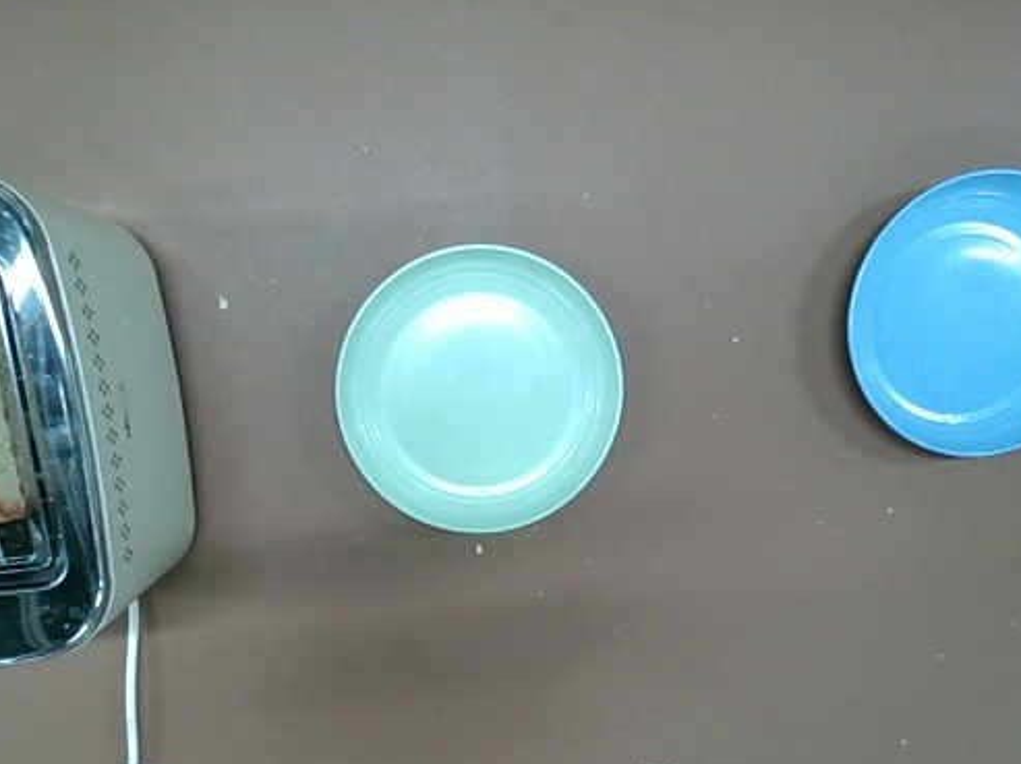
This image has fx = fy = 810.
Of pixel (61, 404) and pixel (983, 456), pixel (61, 404) is higher.
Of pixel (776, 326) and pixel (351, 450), pixel (351, 450) is higher.
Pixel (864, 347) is 1.6cm above the table.
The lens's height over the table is 57.9cm.
